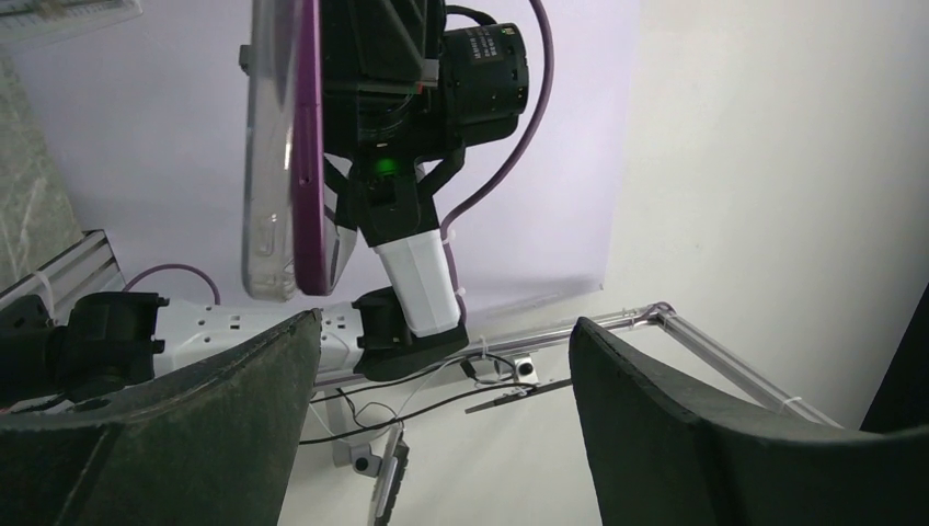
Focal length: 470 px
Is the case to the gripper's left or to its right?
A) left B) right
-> A
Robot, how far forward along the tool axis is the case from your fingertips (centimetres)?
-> 0.9 cm
